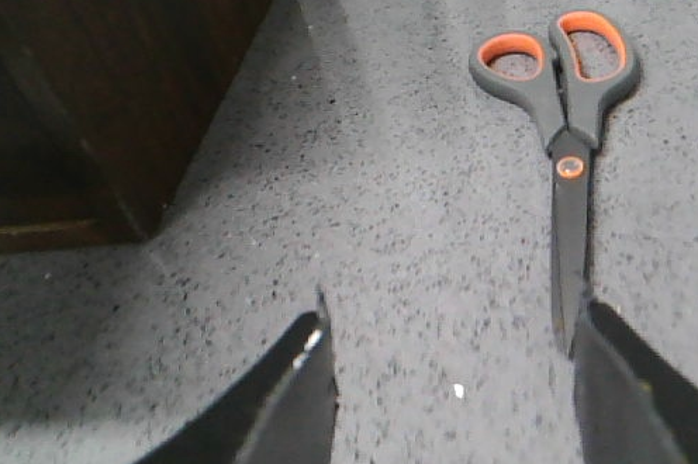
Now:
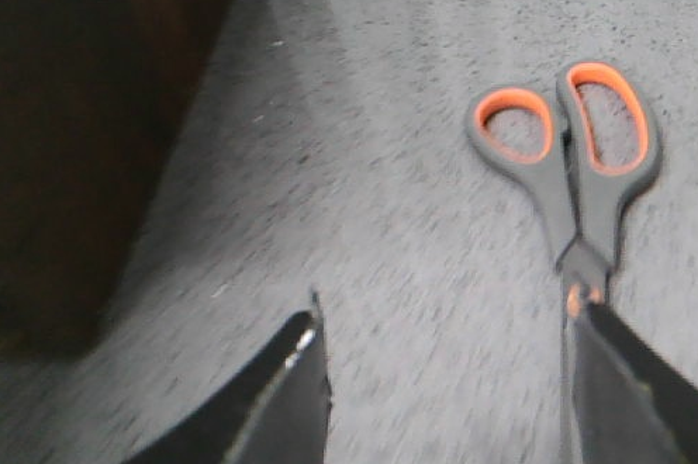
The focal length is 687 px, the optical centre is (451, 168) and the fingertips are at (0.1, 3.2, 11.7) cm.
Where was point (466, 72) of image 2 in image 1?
[471, 33]
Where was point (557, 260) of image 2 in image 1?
[548, 146]
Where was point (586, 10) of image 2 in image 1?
out of view
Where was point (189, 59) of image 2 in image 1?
[235, 34]
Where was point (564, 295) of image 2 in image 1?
[554, 166]
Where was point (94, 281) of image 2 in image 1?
[159, 180]
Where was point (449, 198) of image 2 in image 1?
[457, 117]
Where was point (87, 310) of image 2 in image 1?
[156, 203]
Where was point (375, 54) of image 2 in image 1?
[392, 27]
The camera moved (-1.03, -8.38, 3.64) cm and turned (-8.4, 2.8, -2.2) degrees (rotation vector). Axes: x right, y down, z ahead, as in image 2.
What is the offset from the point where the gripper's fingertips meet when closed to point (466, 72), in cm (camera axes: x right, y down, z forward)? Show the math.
Same point in image 1: (471, 33)
Lens distortion: small
Corrected for the turn = (471, 33) rotated by (8.4, -2.8, 2.2) degrees = (445, -75)
Shift in y = -75 − 72 = -147 px
Pixels from centre = -75 − 168 = -243 px
Depth = (focal length × move down − pixels from centre × move ahead) / shift = (687 × (-8.38) − (-243) × 3.64) / (-147) = (-5757.06 − (-884.52)) / (-147) = -4872.54 / (-147) = 33.1 cm
Right of the camera = (x − centre x) × depth / focal length = (466 − 451) × 33.1 / 687 = 0.7 cm
Down from the camera = (y − centre y) × depth / focal length = (72 − 168) × 33.1 / 687 = -4.6 cm
Offset = (right, down, depth) − fingertips = (0.7, -4.6, 33.1) − (0.1, 3.2, 11.7) = (0.6, -7.8, 21.4) cm
Is that point where the fingertips would close? no
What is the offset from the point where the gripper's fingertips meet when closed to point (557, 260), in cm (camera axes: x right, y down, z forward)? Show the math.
Same point in image 1: (548, 146)
Lens distortion: small
Corrected for the turn = (548, 146) rotated by (8.4, -2.8, 2.2) degrees = (518, 48)
Shift in y = 48 − 260 = -212 px
Pixels from centre = 48 − 168 = -120 px
Depth = (focal length × move down − pixels from centre × move ahead) / shift = (687 × (-8.38) − (-120) × 3.64) / (-212) = (-5757.06 − (-436.8)) / (-212) = -5320.26 / (-212) = 25.1 cm
Right of the camera = (x − centre x) × depth / focal length = (557 − 451) × 25.1 / 687 = 3.9 cm
Down from the camera = (y − centre y) × depth / focal length = (260 − 168) × 25.1 / 687 = 3.4 cm
Offset = (right, down, depth) − fingertips = (3.9, 3.4, 25.1) − (0.1, 3.2, 11.7) = (3.8, 0.2, 13.4) cm
Is that point where the fingertips would close? no
